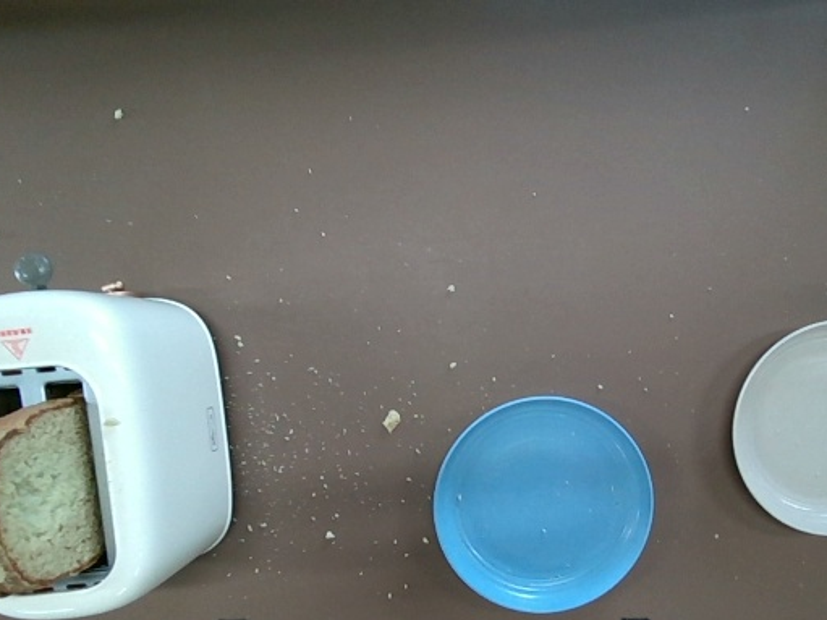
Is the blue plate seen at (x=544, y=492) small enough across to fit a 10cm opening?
nope
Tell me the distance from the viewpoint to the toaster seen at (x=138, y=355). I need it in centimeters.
It's roughly 43cm from the lens.
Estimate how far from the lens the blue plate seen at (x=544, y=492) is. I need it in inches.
Looks like 23in.
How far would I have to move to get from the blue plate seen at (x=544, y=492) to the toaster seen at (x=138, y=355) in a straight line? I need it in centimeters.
About 35cm.
